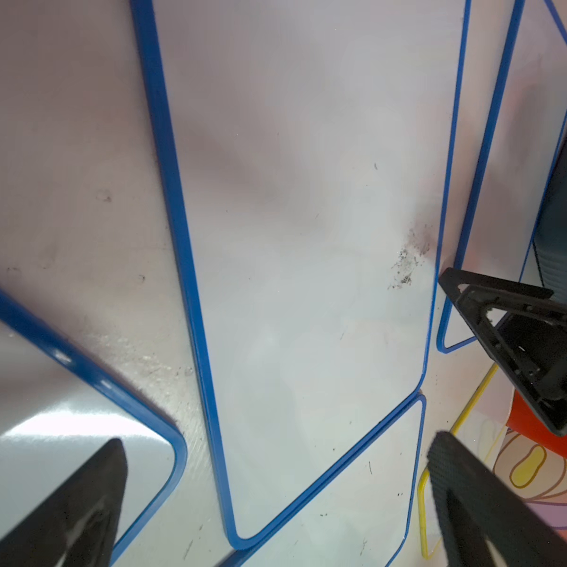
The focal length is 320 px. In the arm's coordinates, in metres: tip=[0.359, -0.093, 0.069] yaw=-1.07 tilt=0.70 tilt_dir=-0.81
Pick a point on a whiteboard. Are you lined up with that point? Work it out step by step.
Whiteboard: pixel (304, 126)
Going straight down, the gripper lands at: (184, 371)
Gap right in the picture: about 0.066 m
Gap up in the picture: about 0.095 m
Picture right, in the arm's axes = (cos(yaw), sin(yaw)) = (cos(-1.07), sin(-1.07)) = (0.480, -0.877)
Picture up, in the arm's axes = (-sin(yaw), cos(yaw)) = (0.877, 0.480)
Move = gap right * picture right + gap up * picture up = 0.066 * (0.480, -0.877) + 0.095 * (0.877, 0.480) = (0.115, -0.012) m
Goal = tip + move = (0.359, -0.093) + (0.115, -0.012) = (0.474, -0.105) m
Distance to move = sqrt(0.115^2 + (-0.012)^2) = 0.116 m
Lined up (within 0.02 m)? 0.116 >= 0.02, so no
